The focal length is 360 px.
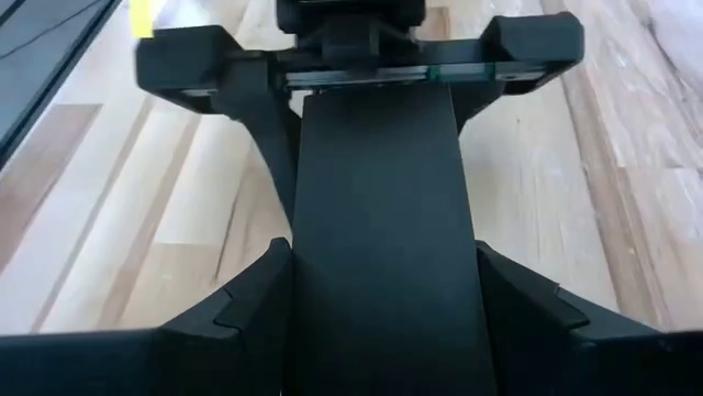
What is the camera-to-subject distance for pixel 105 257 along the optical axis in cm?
19.8

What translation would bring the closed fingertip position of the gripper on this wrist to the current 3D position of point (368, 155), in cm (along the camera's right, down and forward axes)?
(-0.5, -3.2, 0.2)

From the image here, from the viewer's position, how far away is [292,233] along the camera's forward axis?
0.10 m

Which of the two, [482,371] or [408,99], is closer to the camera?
[482,371]

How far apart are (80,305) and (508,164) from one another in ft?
0.81

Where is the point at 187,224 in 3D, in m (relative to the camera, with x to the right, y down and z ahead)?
(-0.095, 0.015, 0.206)

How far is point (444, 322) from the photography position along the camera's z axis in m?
0.09

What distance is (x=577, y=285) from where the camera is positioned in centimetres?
17.2

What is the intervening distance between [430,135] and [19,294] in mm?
227

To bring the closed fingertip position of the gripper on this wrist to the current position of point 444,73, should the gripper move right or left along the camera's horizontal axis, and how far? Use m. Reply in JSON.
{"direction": "right", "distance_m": 0.028}

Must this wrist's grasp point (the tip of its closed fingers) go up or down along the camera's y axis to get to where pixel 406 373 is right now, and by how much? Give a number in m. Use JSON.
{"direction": "down", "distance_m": 0.022}

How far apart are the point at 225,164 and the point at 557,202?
0.649 ft

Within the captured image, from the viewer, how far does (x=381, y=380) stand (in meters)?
0.08

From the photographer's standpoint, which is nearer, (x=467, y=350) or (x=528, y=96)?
(x=467, y=350)

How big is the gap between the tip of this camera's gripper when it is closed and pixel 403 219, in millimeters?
16

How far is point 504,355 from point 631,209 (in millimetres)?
162

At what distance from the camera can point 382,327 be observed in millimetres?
89

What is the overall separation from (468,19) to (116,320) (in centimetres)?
31.0

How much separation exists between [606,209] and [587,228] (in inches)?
0.67

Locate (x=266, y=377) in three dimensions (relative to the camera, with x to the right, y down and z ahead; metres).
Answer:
(-0.017, 0.036, 0.072)

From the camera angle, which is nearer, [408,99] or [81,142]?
[408,99]

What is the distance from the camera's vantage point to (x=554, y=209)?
19.5 cm

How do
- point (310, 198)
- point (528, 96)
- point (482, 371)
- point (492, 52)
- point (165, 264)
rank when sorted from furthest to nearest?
1. point (528, 96)
2. point (165, 264)
3. point (492, 52)
4. point (310, 198)
5. point (482, 371)

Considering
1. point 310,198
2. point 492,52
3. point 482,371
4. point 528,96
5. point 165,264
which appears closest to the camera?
point 482,371

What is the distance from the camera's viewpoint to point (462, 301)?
90 mm

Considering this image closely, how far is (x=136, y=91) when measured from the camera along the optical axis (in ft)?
0.89

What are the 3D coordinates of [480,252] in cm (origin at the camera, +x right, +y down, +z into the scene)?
(3.5, 1.4, 9.6)
